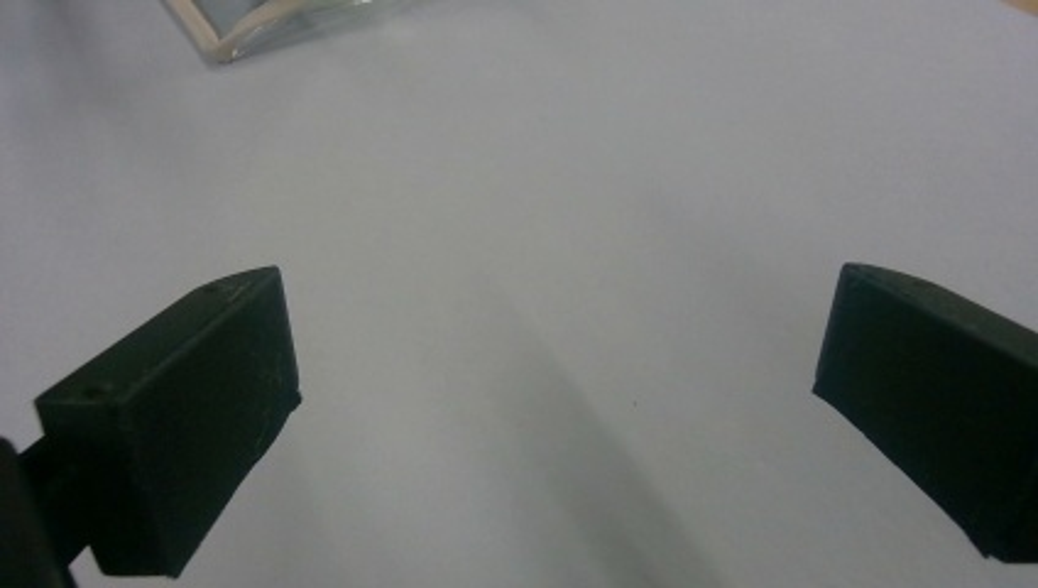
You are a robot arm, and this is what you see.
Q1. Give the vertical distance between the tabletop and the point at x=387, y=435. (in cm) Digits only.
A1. 0.0

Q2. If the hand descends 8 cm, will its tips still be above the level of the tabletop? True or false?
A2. false

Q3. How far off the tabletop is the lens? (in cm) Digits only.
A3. 16.3

